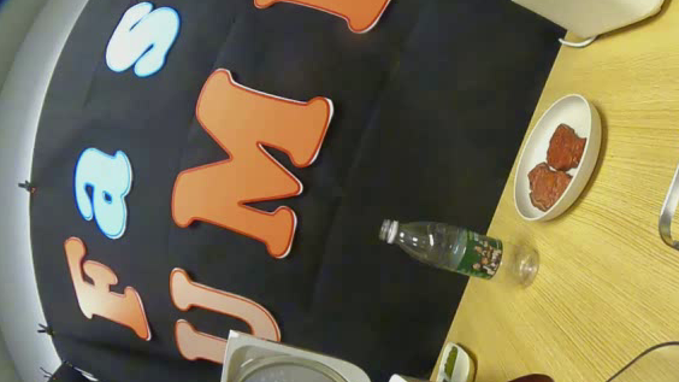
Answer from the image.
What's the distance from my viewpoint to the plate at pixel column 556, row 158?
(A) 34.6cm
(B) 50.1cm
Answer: (B)
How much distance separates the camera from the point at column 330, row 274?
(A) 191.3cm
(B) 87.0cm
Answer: (B)
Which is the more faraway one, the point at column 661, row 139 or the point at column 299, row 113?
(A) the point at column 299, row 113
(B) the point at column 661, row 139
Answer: (A)
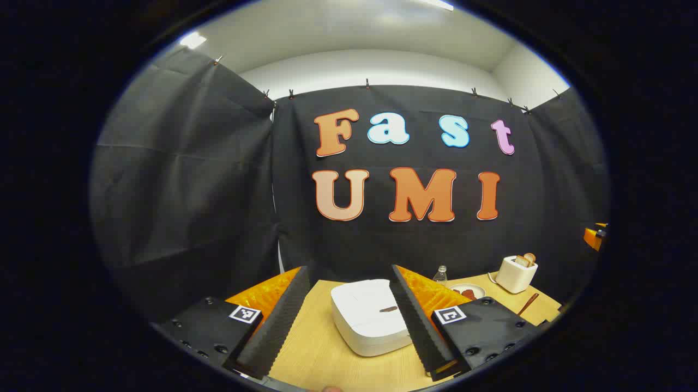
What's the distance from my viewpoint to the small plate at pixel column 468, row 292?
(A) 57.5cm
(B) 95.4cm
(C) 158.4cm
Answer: (A)
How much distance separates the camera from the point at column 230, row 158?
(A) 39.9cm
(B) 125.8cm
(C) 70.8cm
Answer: (C)
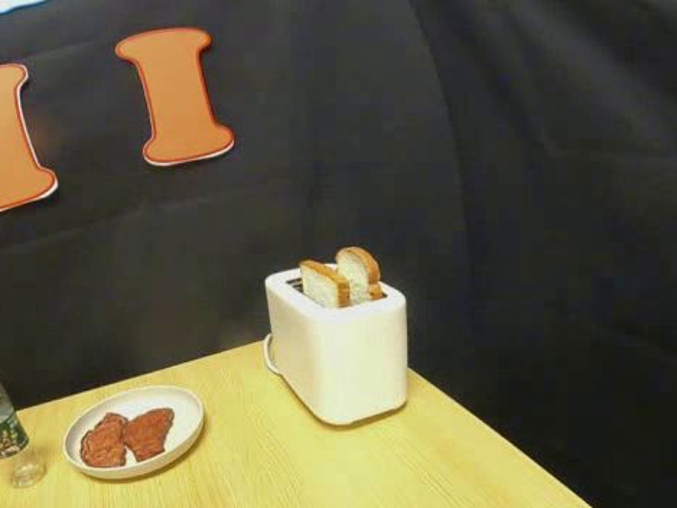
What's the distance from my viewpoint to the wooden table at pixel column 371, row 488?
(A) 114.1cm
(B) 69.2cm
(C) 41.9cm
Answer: (C)
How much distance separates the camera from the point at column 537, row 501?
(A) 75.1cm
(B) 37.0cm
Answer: (B)
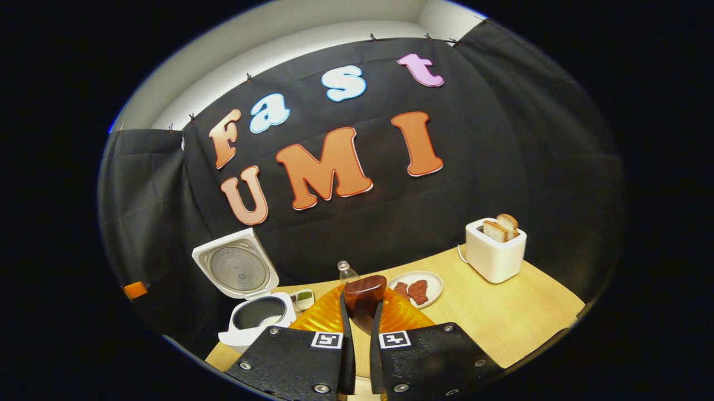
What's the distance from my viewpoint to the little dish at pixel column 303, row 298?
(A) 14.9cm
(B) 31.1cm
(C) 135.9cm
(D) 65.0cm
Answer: (D)
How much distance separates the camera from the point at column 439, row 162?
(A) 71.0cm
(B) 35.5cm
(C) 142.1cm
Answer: (A)
